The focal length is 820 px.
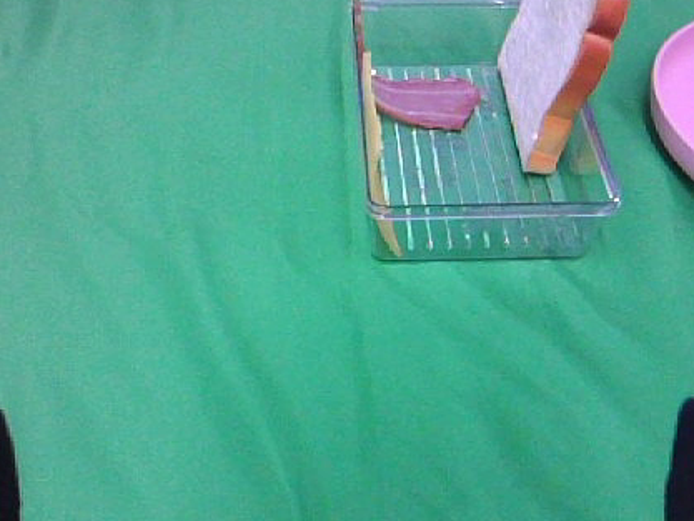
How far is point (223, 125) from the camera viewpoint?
0.53 metres

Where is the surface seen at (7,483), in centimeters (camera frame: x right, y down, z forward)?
(-4.8, 3.1, 11.7)

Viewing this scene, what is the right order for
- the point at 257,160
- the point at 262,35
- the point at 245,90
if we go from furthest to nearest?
the point at 262,35, the point at 245,90, the point at 257,160

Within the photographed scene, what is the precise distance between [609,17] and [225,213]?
0.23 m

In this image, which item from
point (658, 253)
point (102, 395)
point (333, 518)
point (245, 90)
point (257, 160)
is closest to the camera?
point (333, 518)

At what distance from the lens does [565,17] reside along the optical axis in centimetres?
45.6

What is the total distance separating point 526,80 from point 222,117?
7.63 inches

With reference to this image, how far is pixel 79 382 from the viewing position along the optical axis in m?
0.40

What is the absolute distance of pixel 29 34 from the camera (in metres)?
0.58

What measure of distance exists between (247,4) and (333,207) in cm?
21.4

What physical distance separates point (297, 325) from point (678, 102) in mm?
302

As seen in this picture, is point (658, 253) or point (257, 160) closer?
point (658, 253)

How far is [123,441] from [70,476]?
27 mm

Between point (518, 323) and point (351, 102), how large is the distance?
0.20 m

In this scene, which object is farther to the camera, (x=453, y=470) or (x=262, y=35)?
(x=262, y=35)

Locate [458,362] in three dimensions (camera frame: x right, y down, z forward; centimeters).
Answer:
(5.7, 5.1, 41.8)

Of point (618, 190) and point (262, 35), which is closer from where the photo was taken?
point (618, 190)

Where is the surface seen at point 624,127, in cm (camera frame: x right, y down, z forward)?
(18.0, -8.7, 53.5)

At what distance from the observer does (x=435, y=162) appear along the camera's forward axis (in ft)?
1.67

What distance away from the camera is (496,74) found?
565 mm

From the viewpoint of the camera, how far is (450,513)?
368 millimetres

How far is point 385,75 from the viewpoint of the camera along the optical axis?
1.832 feet

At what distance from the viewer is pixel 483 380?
16.20 inches
